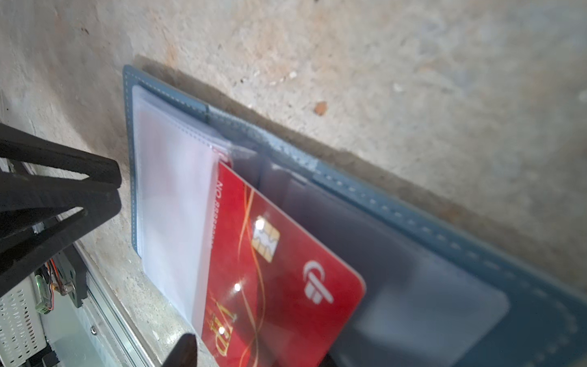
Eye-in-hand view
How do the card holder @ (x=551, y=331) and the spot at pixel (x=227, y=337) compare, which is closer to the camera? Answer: The card holder @ (x=551, y=331) is closer.
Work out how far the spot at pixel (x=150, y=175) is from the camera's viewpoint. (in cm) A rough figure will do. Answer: That's 11 centimetres.
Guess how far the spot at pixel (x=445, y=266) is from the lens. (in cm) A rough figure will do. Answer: Roughly 7 centimetres.
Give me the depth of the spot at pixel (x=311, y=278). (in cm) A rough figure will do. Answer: That's 7 centimetres.
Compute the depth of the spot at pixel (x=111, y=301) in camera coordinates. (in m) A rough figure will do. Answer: Its depth is about 0.21 metres.
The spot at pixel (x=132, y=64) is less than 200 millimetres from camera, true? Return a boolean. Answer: True
